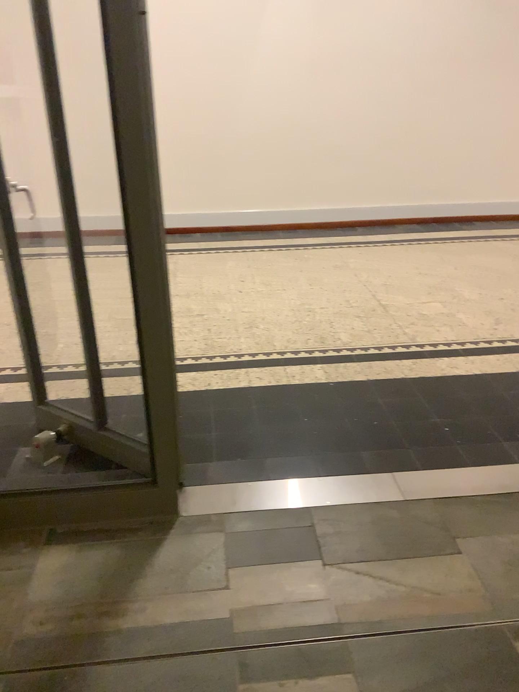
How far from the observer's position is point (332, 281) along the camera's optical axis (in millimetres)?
4344

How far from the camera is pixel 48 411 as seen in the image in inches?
94.0

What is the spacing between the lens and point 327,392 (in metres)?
2.83

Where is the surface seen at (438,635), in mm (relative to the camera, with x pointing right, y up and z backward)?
(497, -822, -1588)

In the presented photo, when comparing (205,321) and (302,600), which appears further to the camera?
(205,321)

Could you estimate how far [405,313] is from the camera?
374 centimetres

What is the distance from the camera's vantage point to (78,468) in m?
2.19

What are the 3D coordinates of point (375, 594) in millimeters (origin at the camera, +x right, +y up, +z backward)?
(349, -763, -1707)

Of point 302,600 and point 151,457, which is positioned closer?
point 302,600

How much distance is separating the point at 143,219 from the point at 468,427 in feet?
5.57

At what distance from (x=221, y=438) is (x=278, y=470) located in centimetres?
32

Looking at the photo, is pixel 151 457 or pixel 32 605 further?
pixel 151 457

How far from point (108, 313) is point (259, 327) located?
3.82ft

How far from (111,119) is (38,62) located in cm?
21

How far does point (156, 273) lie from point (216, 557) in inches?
36.5

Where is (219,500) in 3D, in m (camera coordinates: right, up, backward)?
(-0.14, -0.59, -2.10)

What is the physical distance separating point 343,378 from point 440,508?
1.01 m

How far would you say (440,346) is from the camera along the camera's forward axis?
3279 millimetres

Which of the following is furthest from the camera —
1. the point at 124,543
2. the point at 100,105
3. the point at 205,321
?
the point at 205,321

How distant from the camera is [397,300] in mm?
3965

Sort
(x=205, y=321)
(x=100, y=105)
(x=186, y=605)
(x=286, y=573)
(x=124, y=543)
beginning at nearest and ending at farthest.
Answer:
(x=100, y=105) → (x=186, y=605) → (x=286, y=573) → (x=124, y=543) → (x=205, y=321)

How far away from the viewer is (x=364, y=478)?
221 centimetres

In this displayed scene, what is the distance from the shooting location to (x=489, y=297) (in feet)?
13.1
